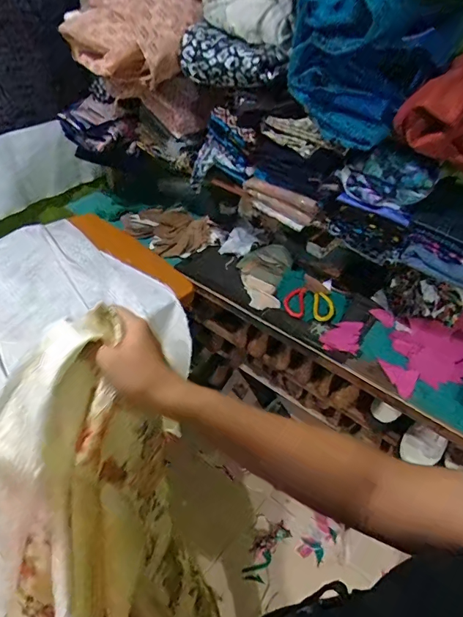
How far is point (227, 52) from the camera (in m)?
0.834
